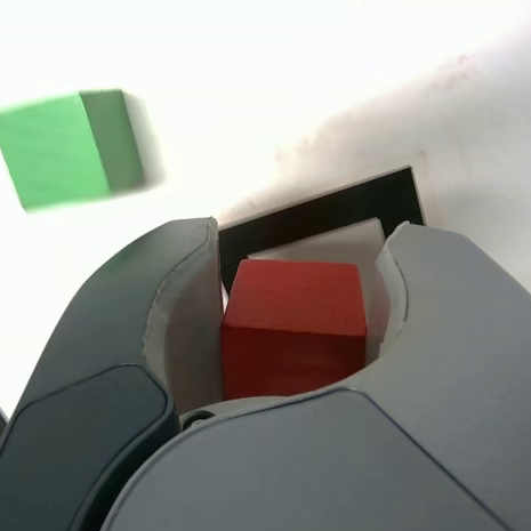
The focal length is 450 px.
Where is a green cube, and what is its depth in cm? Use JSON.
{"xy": [67, 147], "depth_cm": 16.6}
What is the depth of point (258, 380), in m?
0.128
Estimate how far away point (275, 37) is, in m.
0.177
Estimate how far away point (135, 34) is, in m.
0.184
